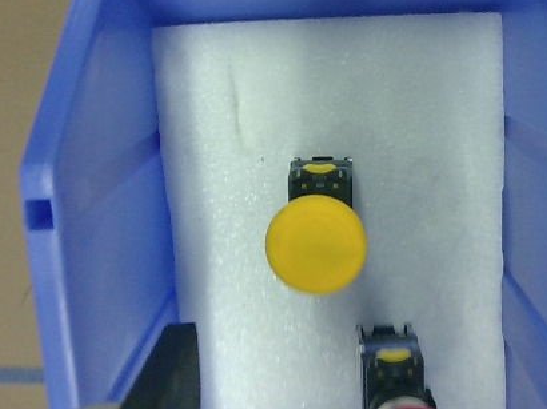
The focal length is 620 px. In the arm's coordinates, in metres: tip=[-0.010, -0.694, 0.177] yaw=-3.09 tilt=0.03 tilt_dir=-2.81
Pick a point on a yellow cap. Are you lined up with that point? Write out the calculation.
Yellow cap: pixel (314, 237)
Spot straight below the gripper: (363, 245)
Gap right in the picture ≈ -0.019 m
Gap up in the picture ≈ 0.003 m
Picture right, in the arm's axes = (cos(yaw), sin(yaw)) = (cos(-3.09), sin(-3.09)) = (-0.999, -0.052)
Picture up, in the arm's axes = (-sin(yaw), cos(yaw)) = (0.052, -0.999)
Move = gap right × picture right + gap up × picture up = -0.019 × (-0.999, -0.052) + 0.003 × (0.052, -0.999) = (0.019, -0.002) m
New position = tip + move = (-0.010, -0.694) + (0.019, -0.002) = (0.009, -0.696) m
Distance to move = √(0.019² + (-0.002)²) = 0.019 m
Lined up (within 0.02 m)? 0.019 < 0.02, so yes
